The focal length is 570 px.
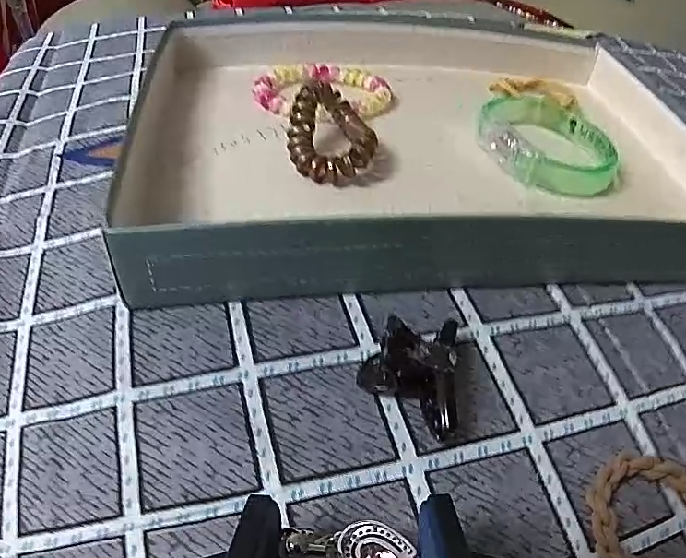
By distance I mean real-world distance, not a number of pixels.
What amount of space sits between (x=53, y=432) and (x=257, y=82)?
214 millimetres

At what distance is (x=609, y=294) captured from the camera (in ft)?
0.69

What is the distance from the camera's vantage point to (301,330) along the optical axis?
0.18 m

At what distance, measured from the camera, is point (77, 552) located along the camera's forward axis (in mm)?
126

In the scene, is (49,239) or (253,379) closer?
(253,379)

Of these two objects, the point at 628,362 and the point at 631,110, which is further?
the point at 631,110

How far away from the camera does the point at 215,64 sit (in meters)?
0.33

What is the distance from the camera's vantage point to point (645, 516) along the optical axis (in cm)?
14.1

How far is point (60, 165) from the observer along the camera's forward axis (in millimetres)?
256

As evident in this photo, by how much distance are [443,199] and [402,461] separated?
0.405 ft

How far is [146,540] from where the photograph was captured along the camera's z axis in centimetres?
13.0

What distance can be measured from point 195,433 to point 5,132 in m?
0.24

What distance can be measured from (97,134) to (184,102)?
50 mm

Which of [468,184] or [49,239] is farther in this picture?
[468,184]

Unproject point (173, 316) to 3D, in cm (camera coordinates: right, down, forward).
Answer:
(-5.7, 1.2, 18.6)

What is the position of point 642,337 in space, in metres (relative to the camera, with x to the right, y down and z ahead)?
(0.113, 0.019, 0.194)

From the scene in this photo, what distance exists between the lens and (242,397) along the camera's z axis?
16.5cm

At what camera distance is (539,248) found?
0.19 m

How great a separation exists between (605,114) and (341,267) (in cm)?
25.0

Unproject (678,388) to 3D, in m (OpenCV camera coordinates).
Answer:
(0.121, 0.036, 0.177)

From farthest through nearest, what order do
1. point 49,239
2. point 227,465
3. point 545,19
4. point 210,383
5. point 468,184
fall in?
point 545,19, point 468,184, point 49,239, point 210,383, point 227,465

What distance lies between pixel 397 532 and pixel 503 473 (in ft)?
0.12

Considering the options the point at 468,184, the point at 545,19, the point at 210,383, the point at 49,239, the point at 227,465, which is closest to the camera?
the point at 227,465
